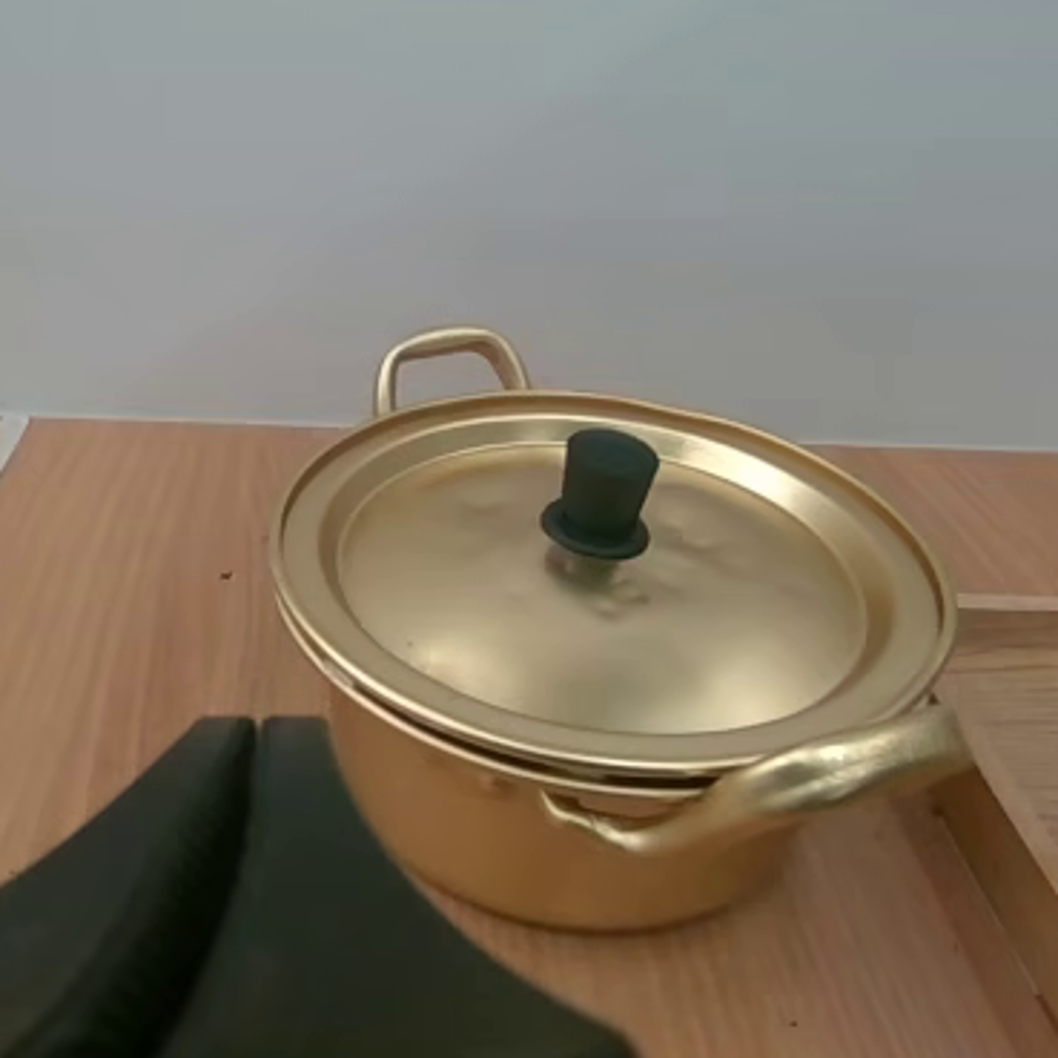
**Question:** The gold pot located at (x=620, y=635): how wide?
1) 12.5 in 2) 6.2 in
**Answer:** 2) 6.2 in

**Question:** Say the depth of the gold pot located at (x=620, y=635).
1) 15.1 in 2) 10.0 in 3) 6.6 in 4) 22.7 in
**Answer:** 2) 10.0 in

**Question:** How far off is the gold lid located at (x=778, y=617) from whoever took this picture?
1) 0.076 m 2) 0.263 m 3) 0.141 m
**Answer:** 2) 0.263 m

